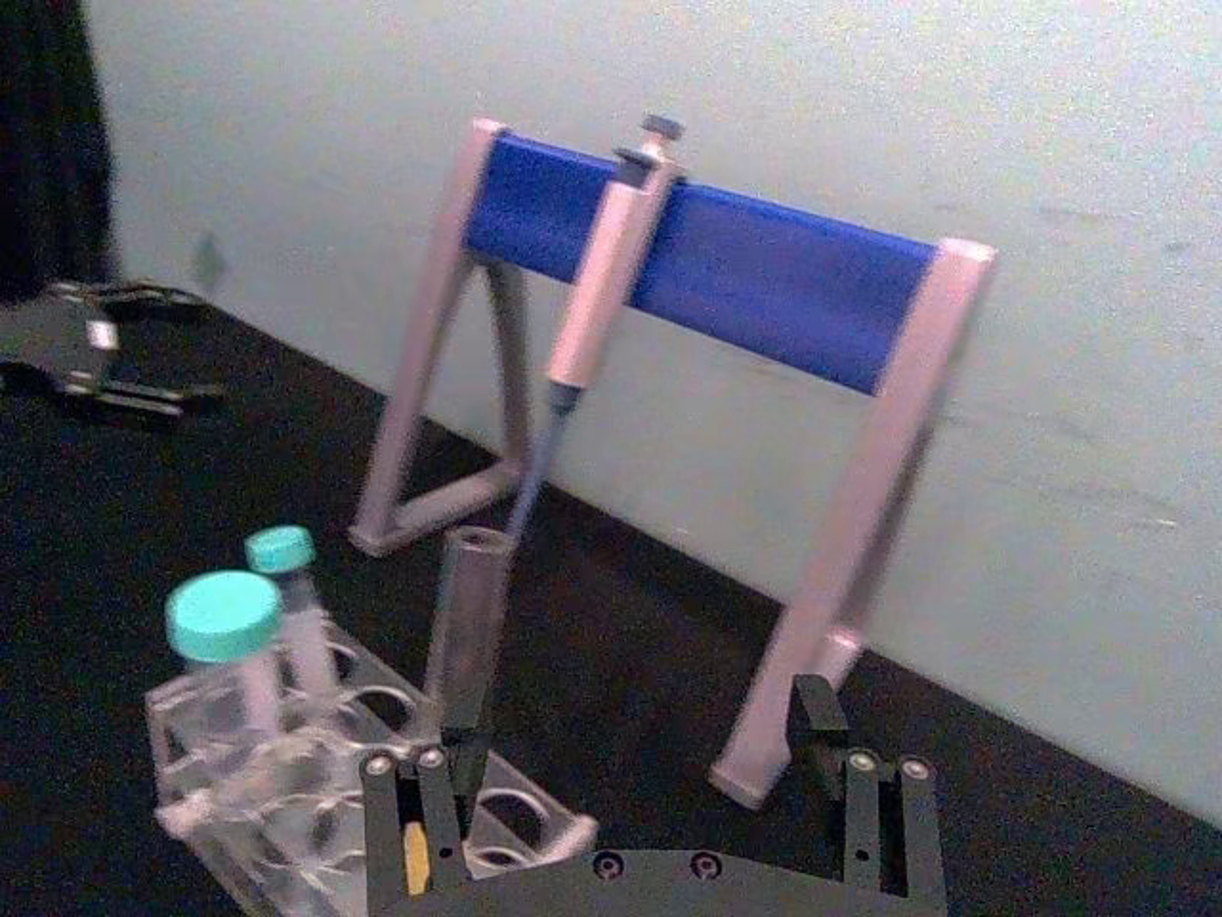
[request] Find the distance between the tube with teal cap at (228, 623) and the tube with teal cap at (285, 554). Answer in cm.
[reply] In the real scene, the tube with teal cap at (228, 623) and the tube with teal cap at (285, 554) are separated by 4.4 cm, point to point.
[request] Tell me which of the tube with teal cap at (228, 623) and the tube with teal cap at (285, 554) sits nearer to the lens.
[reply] Depth-wise, of the tube with teal cap at (228, 623) and the tube with teal cap at (285, 554), the nearer is the tube with teal cap at (228, 623).
